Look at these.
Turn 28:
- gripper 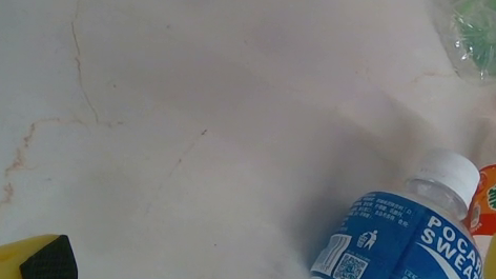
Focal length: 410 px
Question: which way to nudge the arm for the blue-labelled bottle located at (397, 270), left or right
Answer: right

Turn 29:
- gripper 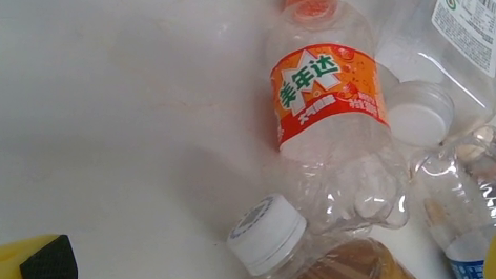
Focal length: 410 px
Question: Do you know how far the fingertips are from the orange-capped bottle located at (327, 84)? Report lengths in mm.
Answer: 111 mm

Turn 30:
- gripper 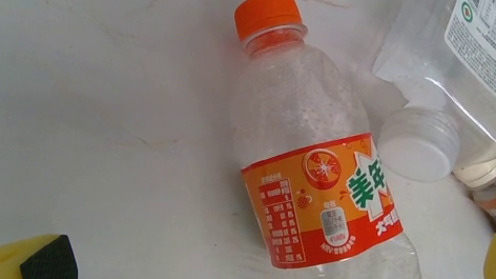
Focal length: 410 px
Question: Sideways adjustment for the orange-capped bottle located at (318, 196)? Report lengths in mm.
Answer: right by 15 mm

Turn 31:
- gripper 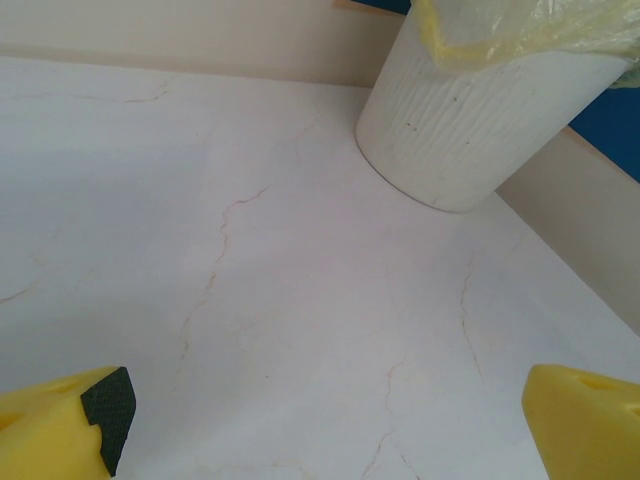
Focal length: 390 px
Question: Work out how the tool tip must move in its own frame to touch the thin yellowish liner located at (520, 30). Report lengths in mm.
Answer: right by 179 mm, then up by 90 mm, then forward by 337 mm

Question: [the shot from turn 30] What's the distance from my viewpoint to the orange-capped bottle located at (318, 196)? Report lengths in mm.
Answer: 148 mm

